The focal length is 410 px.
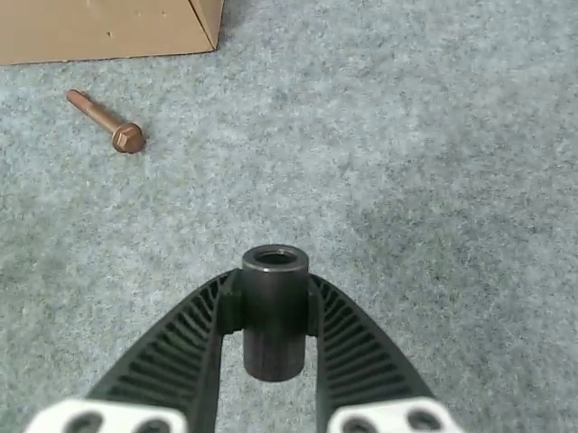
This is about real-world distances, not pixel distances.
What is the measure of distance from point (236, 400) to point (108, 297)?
0.097 m

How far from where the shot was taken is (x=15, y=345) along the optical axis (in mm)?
238

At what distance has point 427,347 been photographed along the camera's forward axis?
0.206 metres

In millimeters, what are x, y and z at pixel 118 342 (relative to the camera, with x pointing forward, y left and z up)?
(230, 100, -71)

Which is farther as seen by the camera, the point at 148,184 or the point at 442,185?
the point at 148,184

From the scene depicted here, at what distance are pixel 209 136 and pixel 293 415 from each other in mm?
172

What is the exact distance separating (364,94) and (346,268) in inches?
4.43

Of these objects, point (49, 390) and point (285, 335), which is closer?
point (285, 335)

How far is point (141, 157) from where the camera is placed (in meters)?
0.267

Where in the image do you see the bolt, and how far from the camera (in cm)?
(106, 122), 26.8 cm

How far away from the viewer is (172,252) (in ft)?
0.796

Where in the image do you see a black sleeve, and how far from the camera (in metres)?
[274, 312], 0.118 metres

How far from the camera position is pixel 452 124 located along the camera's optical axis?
24.3 centimetres

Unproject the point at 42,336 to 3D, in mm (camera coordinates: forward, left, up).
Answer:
(237, 148, -70)

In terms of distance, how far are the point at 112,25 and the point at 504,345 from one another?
0.297 meters

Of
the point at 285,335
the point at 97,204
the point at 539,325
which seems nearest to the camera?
the point at 285,335

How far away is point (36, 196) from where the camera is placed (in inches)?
10.61

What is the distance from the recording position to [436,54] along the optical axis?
260 millimetres

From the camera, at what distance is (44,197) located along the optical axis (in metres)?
0.268
